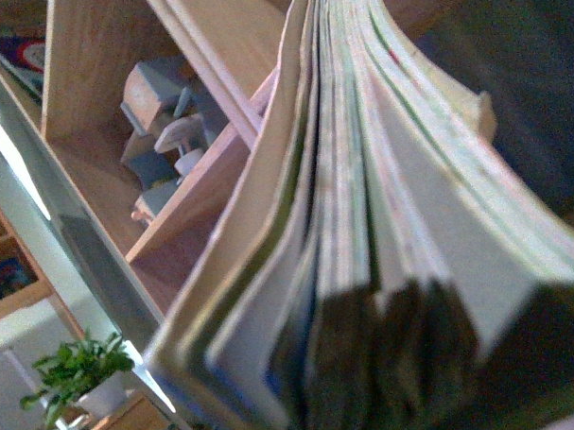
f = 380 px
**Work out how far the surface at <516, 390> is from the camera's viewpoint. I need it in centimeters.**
6.3 centimeters

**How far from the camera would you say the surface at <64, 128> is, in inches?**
33.1 inches

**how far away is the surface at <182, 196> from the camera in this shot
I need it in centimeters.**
54.2 centimeters

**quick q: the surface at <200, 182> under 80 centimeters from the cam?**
yep

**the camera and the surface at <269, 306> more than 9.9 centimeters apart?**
nope

